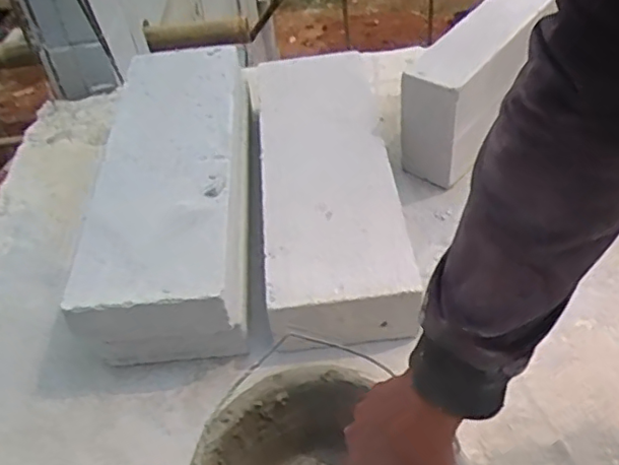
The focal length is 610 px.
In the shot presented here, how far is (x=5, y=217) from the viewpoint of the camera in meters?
1.104

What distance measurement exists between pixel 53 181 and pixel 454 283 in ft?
3.041

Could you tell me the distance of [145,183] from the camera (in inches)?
33.96

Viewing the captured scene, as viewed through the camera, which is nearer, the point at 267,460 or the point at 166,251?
the point at 267,460

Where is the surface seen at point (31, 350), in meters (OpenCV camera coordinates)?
(-0.390, 0.166, 0.861)

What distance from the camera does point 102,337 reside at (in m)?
0.777

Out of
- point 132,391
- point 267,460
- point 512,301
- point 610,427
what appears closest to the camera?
point 512,301

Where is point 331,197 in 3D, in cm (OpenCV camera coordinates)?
(3.1, -5.0, 87.9)

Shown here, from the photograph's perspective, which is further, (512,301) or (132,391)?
(132,391)

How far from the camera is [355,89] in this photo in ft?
4.123

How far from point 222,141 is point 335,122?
10.75 inches

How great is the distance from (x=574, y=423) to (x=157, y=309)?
1.689 ft

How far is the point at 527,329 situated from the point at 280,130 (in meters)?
0.718

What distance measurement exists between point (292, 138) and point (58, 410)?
0.544 meters

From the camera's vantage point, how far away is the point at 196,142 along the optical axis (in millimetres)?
916

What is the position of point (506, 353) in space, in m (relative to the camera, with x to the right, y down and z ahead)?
(0.121, 0.075, 0.377)

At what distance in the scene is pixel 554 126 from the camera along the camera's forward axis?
31.0 cm

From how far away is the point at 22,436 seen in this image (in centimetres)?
77.7

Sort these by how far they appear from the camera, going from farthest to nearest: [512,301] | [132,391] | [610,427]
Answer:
[132,391], [610,427], [512,301]

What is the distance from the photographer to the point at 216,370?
0.819 meters

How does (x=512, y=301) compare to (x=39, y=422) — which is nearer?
(x=512, y=301)

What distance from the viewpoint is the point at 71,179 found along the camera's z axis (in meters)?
1.107

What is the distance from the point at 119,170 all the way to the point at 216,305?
0.995ft
